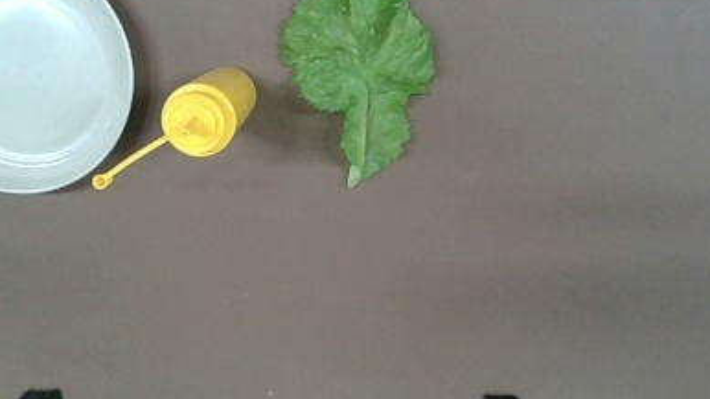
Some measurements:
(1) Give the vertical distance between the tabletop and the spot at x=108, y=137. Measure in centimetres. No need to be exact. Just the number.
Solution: 2
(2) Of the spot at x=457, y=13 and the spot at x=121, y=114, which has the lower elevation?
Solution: spot at x=457, y=13
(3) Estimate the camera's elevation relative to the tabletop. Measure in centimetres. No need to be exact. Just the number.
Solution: 58
